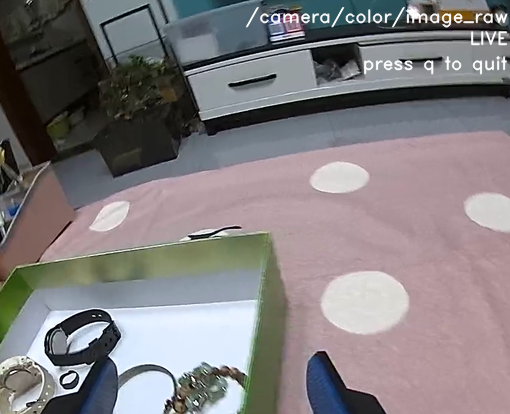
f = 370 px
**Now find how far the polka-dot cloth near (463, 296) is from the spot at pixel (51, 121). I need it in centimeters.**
333 centimetres

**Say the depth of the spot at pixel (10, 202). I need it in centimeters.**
Maybe 50 centimetres.

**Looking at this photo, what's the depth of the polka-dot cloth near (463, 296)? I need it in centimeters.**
The camera is 27 centimetres from the polka-dot cloth near (463, 296).

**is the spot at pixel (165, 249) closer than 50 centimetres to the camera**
yes

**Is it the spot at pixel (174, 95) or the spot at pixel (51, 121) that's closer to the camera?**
That's the spot at pixel (174, 95).

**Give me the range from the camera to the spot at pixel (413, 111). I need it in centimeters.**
Maybe 164 centimetres.

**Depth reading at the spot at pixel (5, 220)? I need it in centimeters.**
It's 45 centimetres away.

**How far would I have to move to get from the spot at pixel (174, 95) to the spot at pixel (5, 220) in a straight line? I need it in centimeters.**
I get 157 centimetres.

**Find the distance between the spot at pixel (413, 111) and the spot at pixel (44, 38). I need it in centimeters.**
379 centimetres or so.

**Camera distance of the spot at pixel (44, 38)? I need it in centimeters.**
Looks like 339 centimetres.

